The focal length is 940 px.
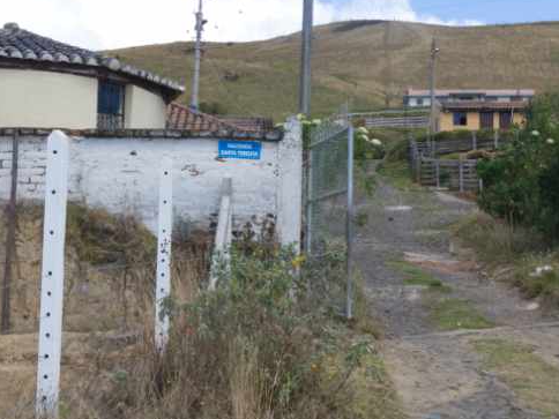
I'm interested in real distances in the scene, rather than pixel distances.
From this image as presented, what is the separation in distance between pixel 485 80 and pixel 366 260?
60.4 m

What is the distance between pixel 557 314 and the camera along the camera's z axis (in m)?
12.6

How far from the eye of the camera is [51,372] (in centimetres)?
607

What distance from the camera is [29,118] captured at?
1507 cm

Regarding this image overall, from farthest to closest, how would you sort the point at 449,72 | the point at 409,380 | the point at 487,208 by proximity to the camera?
the point at 449,72, the point at 487,208, the point at 409,380

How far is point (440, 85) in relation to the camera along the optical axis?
241 ft

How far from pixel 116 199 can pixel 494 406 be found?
236 inches

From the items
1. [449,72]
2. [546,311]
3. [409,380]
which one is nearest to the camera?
[409,380]

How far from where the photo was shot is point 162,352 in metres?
6.46

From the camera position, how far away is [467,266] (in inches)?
724

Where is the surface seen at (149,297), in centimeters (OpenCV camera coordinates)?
(-120, 81, 880)

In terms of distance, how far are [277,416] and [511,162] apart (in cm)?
1618

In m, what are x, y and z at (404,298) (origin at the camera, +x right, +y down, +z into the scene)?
(1.87, 1.33, 13.97)

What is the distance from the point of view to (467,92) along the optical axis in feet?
201

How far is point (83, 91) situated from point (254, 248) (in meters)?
6.09

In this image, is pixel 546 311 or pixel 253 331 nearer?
pixel 253 331

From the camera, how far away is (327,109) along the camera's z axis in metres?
63.9

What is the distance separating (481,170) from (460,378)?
15.3 metres

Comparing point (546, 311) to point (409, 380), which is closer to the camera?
point (409, 380)

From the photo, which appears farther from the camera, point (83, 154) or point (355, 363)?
point (83, 154)

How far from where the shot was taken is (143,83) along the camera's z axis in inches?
666

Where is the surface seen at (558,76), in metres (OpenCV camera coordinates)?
(21.05, -10.04, 70.38)

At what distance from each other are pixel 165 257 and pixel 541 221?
11.1 meters
